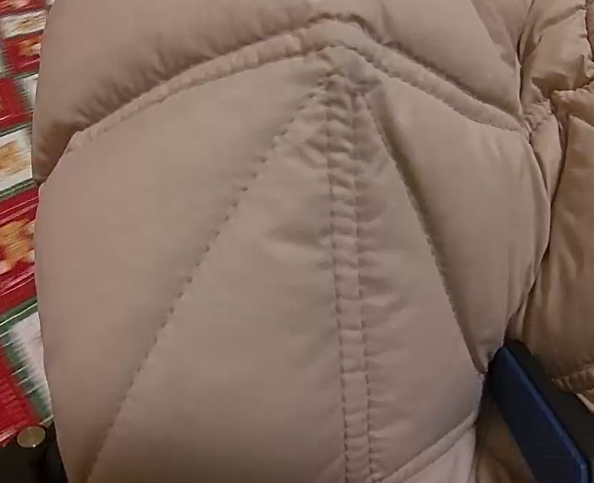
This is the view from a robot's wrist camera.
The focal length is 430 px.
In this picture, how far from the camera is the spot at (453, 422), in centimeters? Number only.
8.2
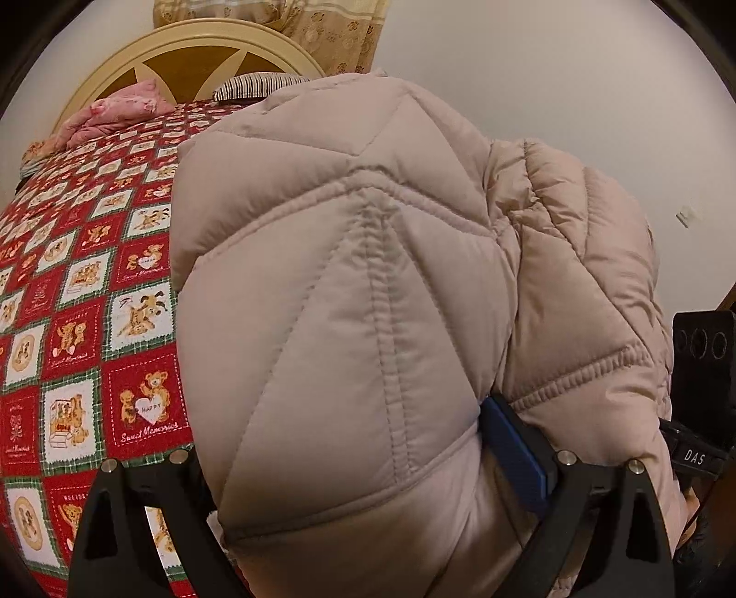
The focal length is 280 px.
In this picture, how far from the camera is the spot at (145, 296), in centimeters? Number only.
21.2
